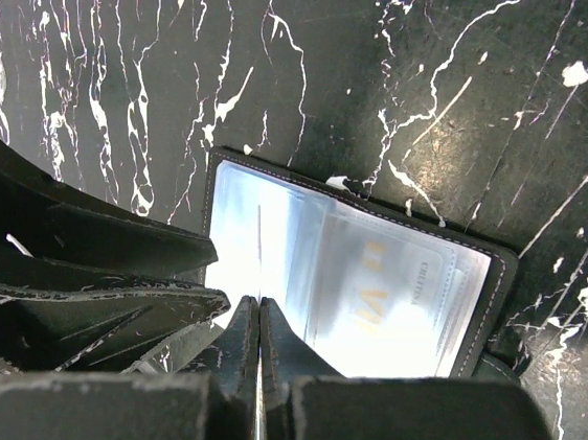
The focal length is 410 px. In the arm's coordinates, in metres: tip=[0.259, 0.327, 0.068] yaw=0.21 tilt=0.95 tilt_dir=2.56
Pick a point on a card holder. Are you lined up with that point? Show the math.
Card holder: at (392, 295)
Going straight down, the gripper lands at: (339, 278)
Offset right in the image ≈ 0.026 m
Offset up in the image ≈ -0.002 m
Image right, in the arm's axes = (cos(yaw), sin(yaw)) = (cos(0.21), sin(0.21)) = (0.978, 0.208)
Image up, in the arm's axes = (-sin(yaw), cos(yaw)) = (-0.208, 0.978)
Move = offset right × image right + offset up × image up = 0.026 × (0.978, 0.208) + (-0.002) × (-0.208, 0.978) = (0.026, 0.003) m
New position = tip + move = (0.259, 0.327) + (0.026, 0.003) = (0.285, 0.330) m
Length of the move = √(0.026² + 0.003²) = 0.026 m
Lined up (within 0.02 m)? 0.026 ≥ 0.02, so no
